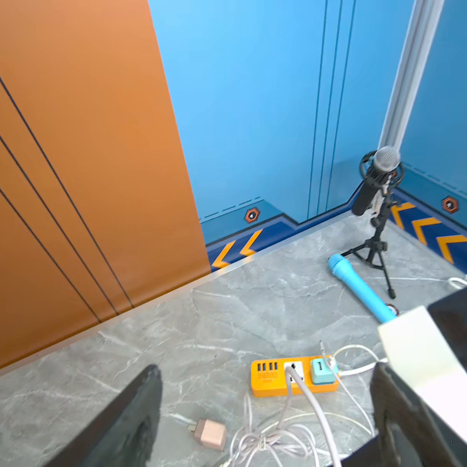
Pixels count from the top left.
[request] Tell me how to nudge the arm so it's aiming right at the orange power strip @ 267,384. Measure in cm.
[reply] Left 0.3 cm; down 35.2 cm
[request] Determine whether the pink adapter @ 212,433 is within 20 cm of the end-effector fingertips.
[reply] No
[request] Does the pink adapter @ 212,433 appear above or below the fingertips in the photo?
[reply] Below
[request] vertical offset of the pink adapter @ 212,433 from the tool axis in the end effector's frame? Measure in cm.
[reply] Down 36.1 cm
